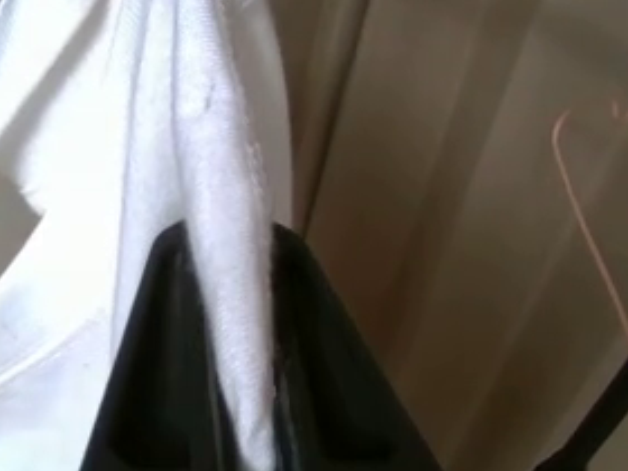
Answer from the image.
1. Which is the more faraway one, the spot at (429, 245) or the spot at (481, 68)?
It's the spot at (429, 245).
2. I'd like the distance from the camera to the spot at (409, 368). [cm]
The depth is 104.9 cm.
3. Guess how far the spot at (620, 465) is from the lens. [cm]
Approximately 91.9 cm.
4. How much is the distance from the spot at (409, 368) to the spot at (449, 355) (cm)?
About 7.9 cm apart.
